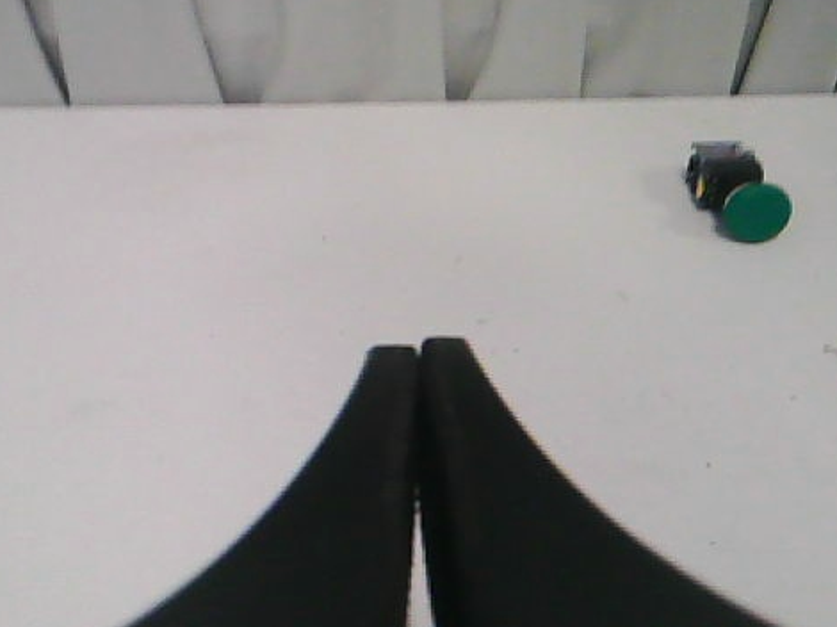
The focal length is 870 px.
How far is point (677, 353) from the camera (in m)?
0.435
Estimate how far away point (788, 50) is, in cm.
65.7
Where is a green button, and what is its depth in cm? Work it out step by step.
Pixel: (759, 209)
Edges: (722, 212), (789, 212)
Apparent span = 789 - 722 = 67 px
True span ≈ 3.7 cm
Distance from the camera = focal length * true span / apparent span = 870 * 3.7 / 67 = 48.0 cm
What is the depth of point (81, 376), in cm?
41.7
